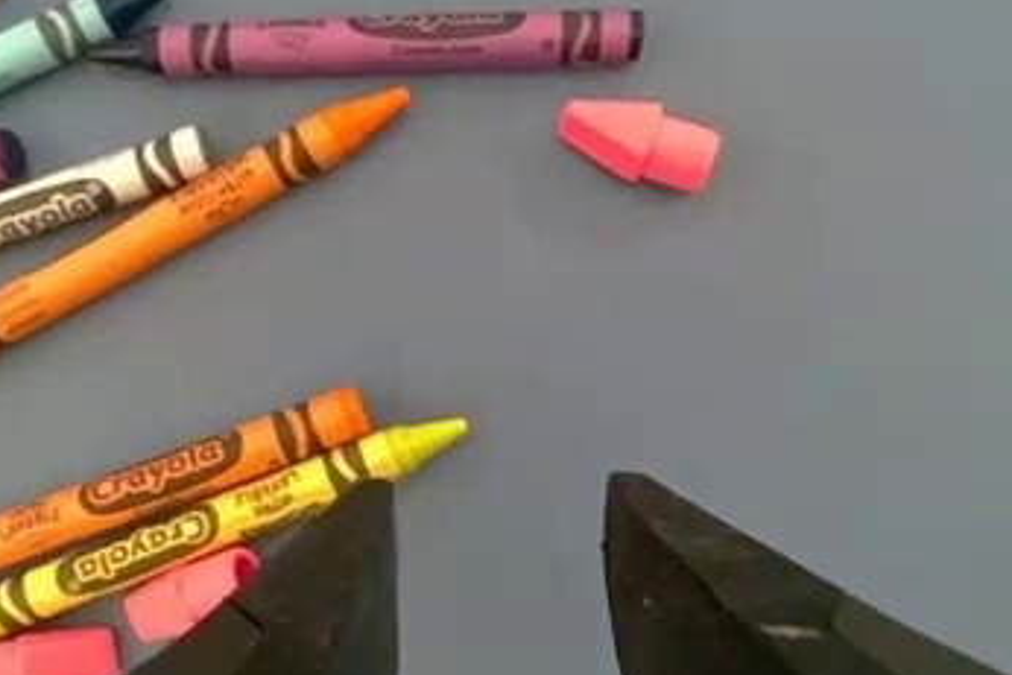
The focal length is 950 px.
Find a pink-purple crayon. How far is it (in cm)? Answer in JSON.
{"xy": [568, 39], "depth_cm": 15.3}
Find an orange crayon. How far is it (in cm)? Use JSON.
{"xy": [329, 138], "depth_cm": 15.4}
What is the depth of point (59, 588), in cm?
15.5
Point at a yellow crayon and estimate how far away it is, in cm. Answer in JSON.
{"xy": [282, 498], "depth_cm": 15.3}
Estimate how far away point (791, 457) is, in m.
0.15
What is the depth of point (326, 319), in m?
0.16
